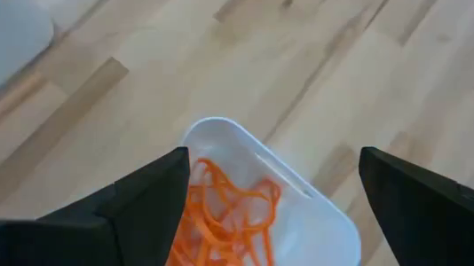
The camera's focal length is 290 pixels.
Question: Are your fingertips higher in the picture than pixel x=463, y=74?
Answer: no

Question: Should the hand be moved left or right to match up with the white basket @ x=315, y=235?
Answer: right

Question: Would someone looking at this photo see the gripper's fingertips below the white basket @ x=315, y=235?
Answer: no

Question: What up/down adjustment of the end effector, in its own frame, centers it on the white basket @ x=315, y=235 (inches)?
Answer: 5.5 in down

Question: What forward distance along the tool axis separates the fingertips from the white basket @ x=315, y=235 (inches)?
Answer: ~4.3 in

